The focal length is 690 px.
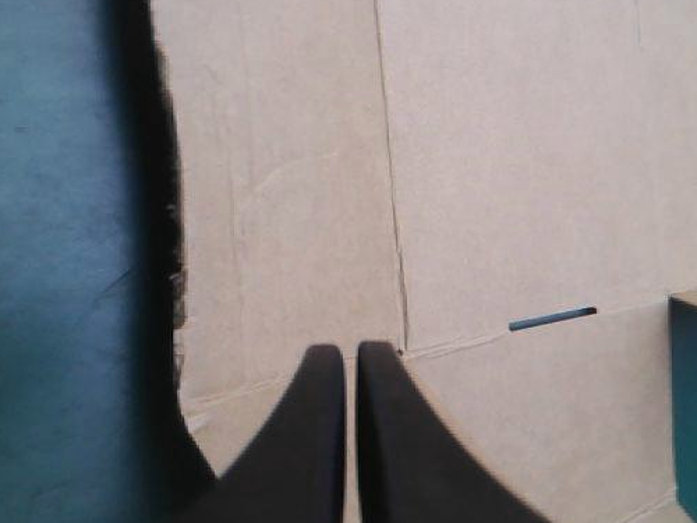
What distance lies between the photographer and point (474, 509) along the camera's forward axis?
0.07 metres

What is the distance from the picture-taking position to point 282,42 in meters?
0.24

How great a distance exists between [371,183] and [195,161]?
7.1 cm

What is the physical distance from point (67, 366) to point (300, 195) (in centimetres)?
9.3

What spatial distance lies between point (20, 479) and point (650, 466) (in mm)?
299

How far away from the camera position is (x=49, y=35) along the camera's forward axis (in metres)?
0.20

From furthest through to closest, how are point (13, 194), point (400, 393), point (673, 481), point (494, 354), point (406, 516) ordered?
point (673, 481) → point (494, 354) → point (13, 194) → point (400, 393) → point (406, 516)

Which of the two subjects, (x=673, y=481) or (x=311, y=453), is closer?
(x=311, y=453)

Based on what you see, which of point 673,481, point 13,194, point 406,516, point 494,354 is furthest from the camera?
point 673,481

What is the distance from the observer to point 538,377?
1.027ft

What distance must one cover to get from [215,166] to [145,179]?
0.93 inches

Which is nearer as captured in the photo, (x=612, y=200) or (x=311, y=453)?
(x=311, y=453)

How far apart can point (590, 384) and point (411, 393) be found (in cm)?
26.1

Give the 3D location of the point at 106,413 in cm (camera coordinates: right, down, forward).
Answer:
(-7.1, 4.4, 20.6)

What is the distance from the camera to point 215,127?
0.23 m

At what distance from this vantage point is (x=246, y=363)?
23.1 centimetres

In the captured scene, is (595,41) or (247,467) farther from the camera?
(595,41)

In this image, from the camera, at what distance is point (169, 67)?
8.58 inches

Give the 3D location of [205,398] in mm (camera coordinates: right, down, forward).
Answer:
(-45, 43, 223)

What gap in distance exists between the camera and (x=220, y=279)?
22.6cm

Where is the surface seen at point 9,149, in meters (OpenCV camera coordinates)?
(-0.095, -0.031, 0.192)

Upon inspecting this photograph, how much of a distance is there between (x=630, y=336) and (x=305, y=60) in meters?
0.22

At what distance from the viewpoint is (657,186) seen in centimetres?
36.9
